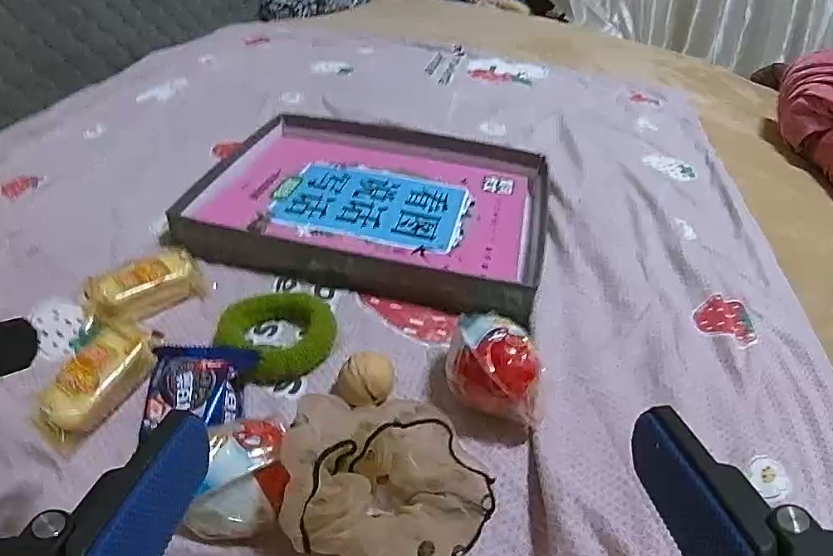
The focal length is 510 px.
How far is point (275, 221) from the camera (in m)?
0.43
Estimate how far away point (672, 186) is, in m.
0.55
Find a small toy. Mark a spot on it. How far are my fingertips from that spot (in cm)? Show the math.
Where the fingertips would meet: pixel (428, 405), depth ≈ 12.9 cm
Small toy: pixel (366, 379), depth ≈ 27.2 cm
Forward = object depth - fingertip depth = 27.2 - 12.9 = 14.3 cm
Right of the fingertips ≈ -3.2 cm
Down from the fingertips ≈ 2.6 cm
Total distance = √(forward² + right² + down²) = √(14.3² + (-3.2)² + 2.6²) = 14.9 cm
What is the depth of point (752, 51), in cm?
221.4
